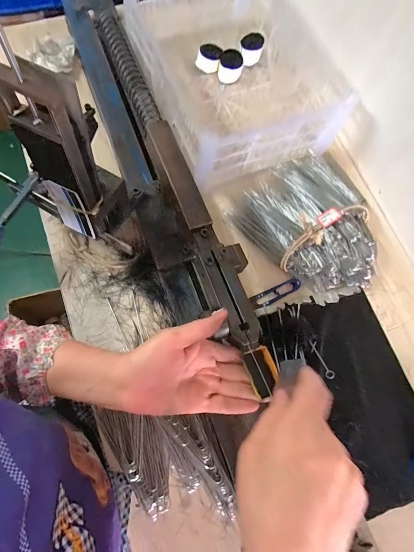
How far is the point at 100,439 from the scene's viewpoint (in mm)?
362

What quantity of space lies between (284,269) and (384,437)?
297 millimetres

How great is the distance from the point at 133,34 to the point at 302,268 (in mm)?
571

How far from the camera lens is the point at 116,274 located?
0.471 metres

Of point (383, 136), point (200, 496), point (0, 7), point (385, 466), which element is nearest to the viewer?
point (200, 496)

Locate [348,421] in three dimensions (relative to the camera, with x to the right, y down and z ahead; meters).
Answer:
(0.211, 0.228, 0.429)

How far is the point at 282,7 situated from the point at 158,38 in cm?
24.1

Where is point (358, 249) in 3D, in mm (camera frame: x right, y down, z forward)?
(247, -32, 523)

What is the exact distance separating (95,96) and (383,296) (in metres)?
0.663

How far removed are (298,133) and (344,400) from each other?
0.451 m

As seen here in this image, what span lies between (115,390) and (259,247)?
35.9 centimetres

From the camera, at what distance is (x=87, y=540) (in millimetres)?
194

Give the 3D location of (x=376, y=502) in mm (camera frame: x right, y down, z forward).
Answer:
(235, 323, 382)

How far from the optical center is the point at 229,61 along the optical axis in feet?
2.134

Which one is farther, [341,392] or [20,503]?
[341,392]

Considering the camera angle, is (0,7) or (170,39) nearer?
(170,39)

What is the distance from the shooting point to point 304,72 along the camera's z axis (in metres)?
0.640

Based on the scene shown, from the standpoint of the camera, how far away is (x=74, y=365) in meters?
0.268

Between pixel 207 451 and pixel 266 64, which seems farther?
pixel 266 64

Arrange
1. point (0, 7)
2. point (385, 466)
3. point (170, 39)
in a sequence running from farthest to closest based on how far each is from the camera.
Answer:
1. point (0, 7)
2. point (170, 39)
3. point (385, 466)

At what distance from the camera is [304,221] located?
531 millimetres

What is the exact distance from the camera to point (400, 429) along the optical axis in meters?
0.434

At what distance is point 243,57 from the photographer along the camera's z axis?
2.177 ft
